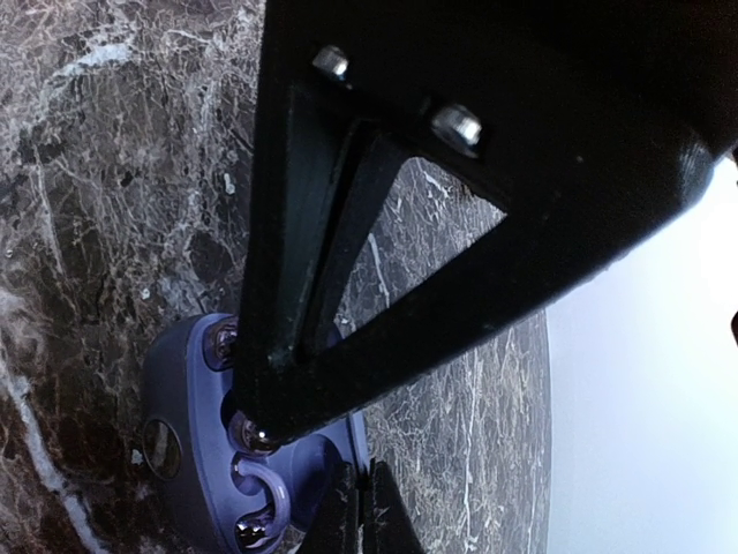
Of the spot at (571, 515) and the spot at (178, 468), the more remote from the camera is the spot at (571, 515).
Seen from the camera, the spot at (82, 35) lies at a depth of 0.089 m.
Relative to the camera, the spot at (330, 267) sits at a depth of 0.076 m.
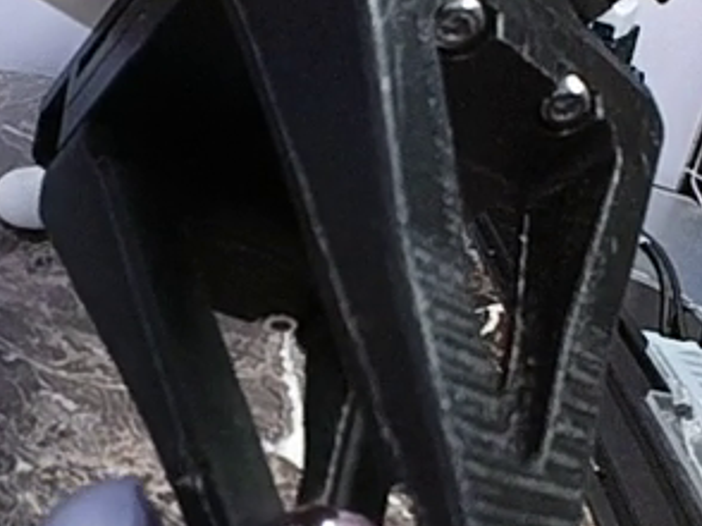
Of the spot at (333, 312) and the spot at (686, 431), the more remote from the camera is the spot at (686, 431).
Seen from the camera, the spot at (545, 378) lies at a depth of 0.089 m.
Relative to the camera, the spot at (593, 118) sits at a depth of 0.105 m.
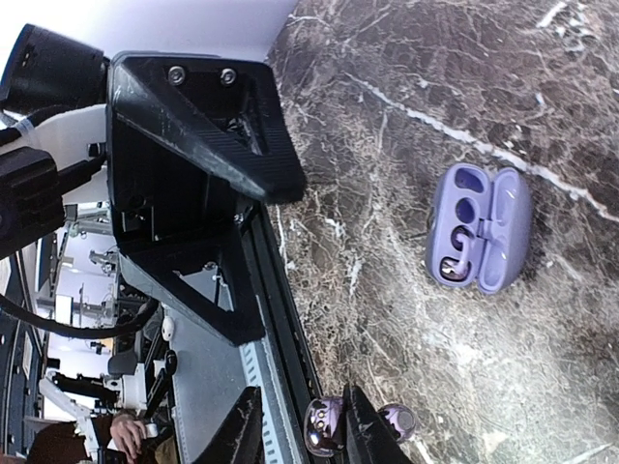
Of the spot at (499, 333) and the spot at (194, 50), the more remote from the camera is the spot at (194, 50).
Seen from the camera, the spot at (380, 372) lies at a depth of 0.209 m.
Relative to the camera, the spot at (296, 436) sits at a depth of 0.267 m.
